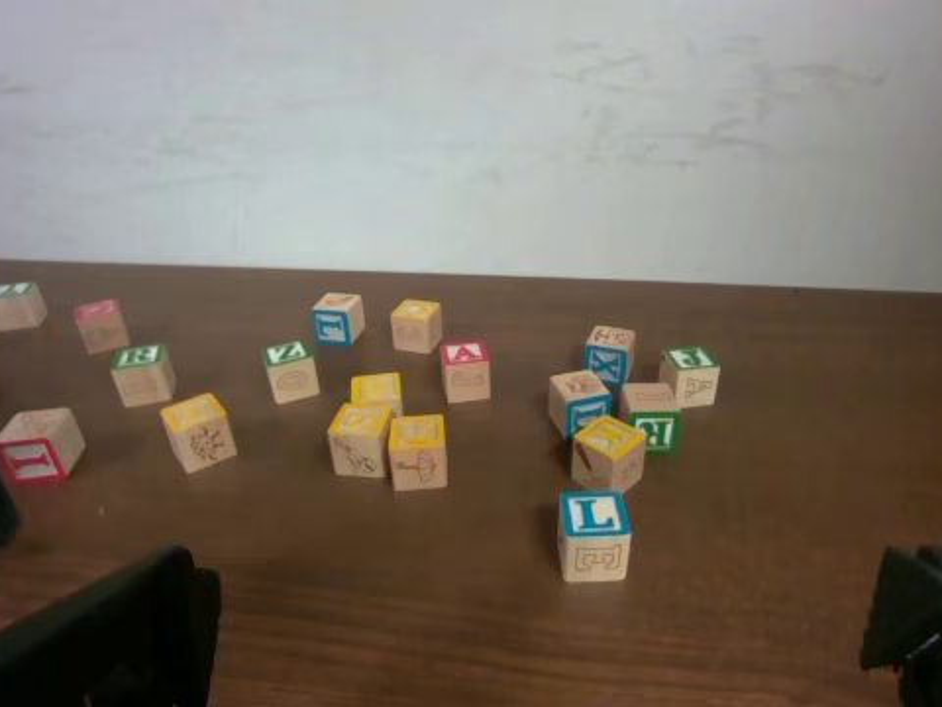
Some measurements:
After swapping the plain wooden block at (40,442) with the cube at (415,442), is the plain wooden block at (40,442) on the right or left side of the cube at (415,442), as seen by the camera?
Options: right | left
Answer:
right
Suppose the cube at (415,442) gets towed away from the plain wooden block at (40,442). Which side of the cube at (415,442) is at the back, right or left?
Options: left | right
Answer:
left
